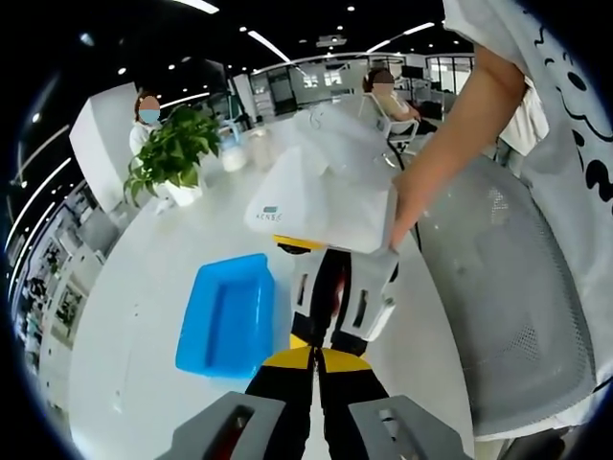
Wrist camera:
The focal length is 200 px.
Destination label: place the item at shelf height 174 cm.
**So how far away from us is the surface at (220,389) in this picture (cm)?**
19.9

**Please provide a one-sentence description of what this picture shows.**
A fisheye view shows a white table in an office with a blue tray, a leafy green plant and a white handheld gripper device held by a person, beside a grey mesh chair.

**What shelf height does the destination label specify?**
The label specifies a shelf height of 174 cm.

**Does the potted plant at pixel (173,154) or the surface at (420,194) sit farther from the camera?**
potted plant at pixel (173,154)

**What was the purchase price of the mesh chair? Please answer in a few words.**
The photo cannot show that.

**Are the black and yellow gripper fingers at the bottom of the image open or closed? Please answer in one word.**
Closed

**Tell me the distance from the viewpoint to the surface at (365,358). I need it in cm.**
20.7

